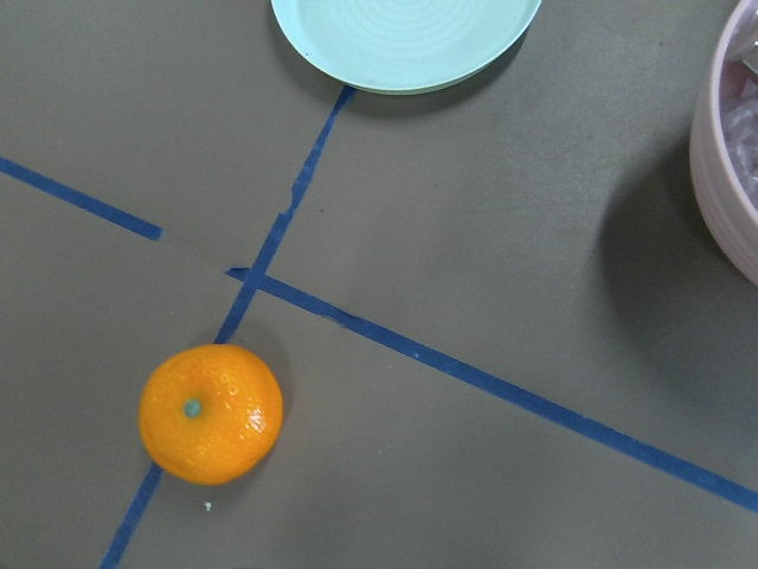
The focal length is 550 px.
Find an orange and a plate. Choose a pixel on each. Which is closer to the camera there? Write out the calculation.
Orange: at (211, 411), depth ≈ 28.1 cm
Plate: at (383, 46), depth ≈ 36.7 cm
Depths: 28.1 < 36.7
Answer: orange
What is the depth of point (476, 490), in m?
0.312
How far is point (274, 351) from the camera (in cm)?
33.7
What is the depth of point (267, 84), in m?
0.373
